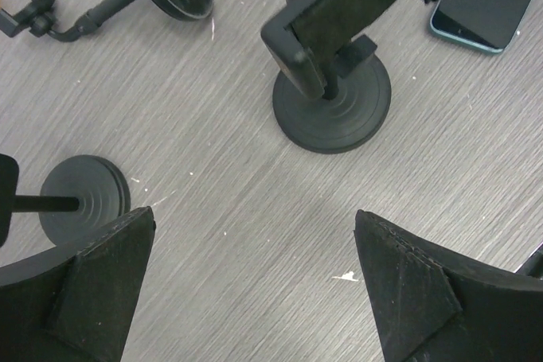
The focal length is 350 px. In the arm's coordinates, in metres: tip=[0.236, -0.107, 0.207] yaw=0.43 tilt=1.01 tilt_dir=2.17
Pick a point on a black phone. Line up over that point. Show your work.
Black phone: pixel (482, 5)
Where the gripper would land: (305, 213)
Gap right in the image ≈ 0.166 m
Gap up in the image ≈ 0.189 m
Image right, in the arm's axes = (cos(yaw), sin(yaw)) = (cos(0.43), sin(0.43)) = (0.909, 0.417)
Image up, in the arm's axes = (-sin(yaw), cos(yaw)) = (-0.417, 0.909)
Move = gap right * image right + gap up * image up = 0.166 * (0.909, 0.417) + 0.189 * (-0.417, 0.909) = (0.072, 0.241) m
Goal = tip + move = (0.236, -0.107) + (0.072, 0.241) = (0.308, 0.134) m
Distance to move = sqrt(0.072^2 + 0.241^2) = 0.252 m
Lined up already (within 0.02 m)? 0.252 >= 0.02, so no
